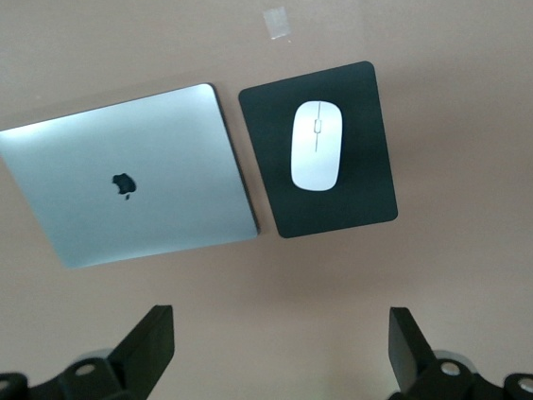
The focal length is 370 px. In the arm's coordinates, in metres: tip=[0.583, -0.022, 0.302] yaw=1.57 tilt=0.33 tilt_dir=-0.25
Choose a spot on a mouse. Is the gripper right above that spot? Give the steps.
Mouse: at (318, 118)
Going straight down, the gripper lands at: (315, 133)
Error right in the picture ≈ 0.002 m
Error up in the picture ≈ 0.016 m
Picture right, in the arm's axes = (cos(yaw), sin(yaw)) = (cos(1.57), sin(1.57)) = (0.001, 1.000)
Picture up, in the arm's axes = (-sin(yaw), cos(yaw)) = (-1.000, 0.001)
Move = error right × picture right + error up × picture up = 0.002 × (0.001, 1.000) + 0.016 × (-1.000, 0.001) = (-0.016, 0.002) m
New position = tip + move = (0.583, -0.022) + (-0.016, 0.002) = (0.567, -0.020) m
Distance to move = √((-0.016)² + 0.002²) = 0.016 m
Lined up (within 0.02 m)? 0.016 < 0.02, so yes
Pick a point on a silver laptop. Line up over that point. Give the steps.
Silver laptop: at (135, 178)
Going straight down, the gripper lands at: (315, 133)
Error right in the picture ≈ -0.236 m
Error up in the picture ≈ -0.061 m
Picture right, in the arm's axes = (cos(yaw), sin(yaw)) = (cos(1.57), sin(1.57)) = (0.001, 1.000)
Picture up, in the arm's axes = (-sin(yaw), cos(yaw)) = (-1.000, 0.001)
Move = error right × picture right + error up × picture up = -0.236 × (0.001, 1.000) + (-0.061) × (-1.000, 0.001) = (0.061, -0.236) m
New position = tip + move = (0.583, -0.022) + (0.061, -0.236) = (0.644, -0.258) m
Distance to move = √(0.061² + (-0.236)²) = 0.244 m
Lined up before moving (within 0.02 m)? 0.244 ≥ 0.02, so no
